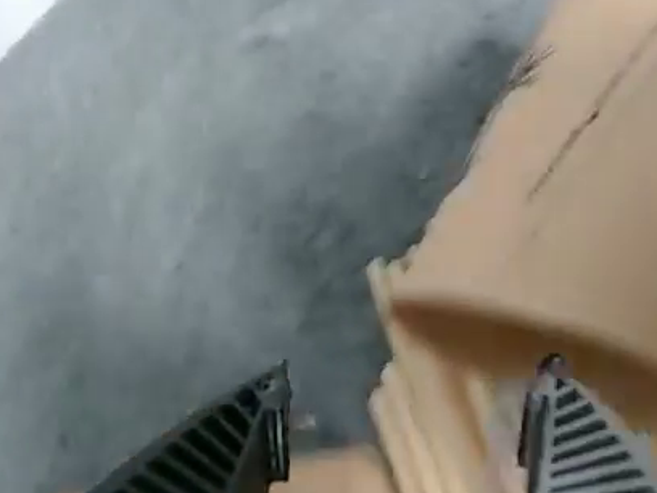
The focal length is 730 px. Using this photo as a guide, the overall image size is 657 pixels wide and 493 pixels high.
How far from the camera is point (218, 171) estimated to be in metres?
0.237

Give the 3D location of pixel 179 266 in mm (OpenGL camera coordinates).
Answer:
(-49, -7, -239)

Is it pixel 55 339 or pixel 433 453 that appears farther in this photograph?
pixel 55 339

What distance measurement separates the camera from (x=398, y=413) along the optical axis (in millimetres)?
206

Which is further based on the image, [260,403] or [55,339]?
[55,339]

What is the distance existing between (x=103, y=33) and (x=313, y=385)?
144 mm

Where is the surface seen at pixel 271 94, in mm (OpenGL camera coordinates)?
(-18, 48, -232)

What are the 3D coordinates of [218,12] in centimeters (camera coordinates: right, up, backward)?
(-3.6, 7.6, -24.1)

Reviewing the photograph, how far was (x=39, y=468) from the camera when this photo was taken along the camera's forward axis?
25.3cm

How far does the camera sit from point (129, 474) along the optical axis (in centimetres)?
9.8

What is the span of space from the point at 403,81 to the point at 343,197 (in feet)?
0.124

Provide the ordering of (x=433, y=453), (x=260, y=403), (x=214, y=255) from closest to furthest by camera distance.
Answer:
(x=260, y=403), (x=433, y=453), (x=214, y=255)

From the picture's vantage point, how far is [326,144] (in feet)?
0.733

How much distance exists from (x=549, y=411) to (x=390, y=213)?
11.0cm

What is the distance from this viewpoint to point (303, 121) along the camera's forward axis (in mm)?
227

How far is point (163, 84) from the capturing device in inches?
9.73

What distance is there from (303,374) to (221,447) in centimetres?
11.2

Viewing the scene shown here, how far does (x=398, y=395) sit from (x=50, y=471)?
0.131m

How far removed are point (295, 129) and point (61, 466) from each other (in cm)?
14.2

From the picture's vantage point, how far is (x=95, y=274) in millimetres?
252

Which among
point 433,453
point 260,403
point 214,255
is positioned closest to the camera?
point 260,403

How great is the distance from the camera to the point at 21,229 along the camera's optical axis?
266 mm
